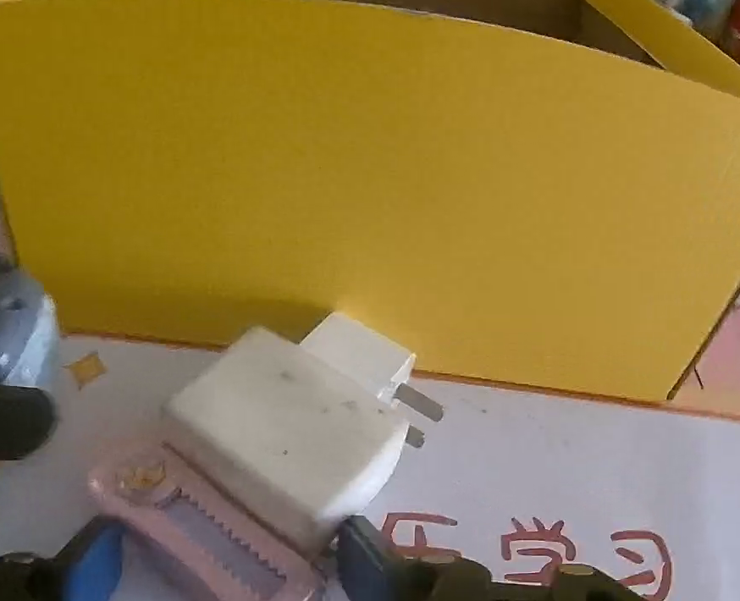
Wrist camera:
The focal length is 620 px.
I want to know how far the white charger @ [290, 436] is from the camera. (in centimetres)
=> approximately 14.9 centimeters
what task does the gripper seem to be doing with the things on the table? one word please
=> grasping
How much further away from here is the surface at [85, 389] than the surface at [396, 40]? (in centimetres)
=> approximately 4.6 centimeters
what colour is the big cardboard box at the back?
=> bright yellow
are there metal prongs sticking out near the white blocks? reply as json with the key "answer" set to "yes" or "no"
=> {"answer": "yes"}
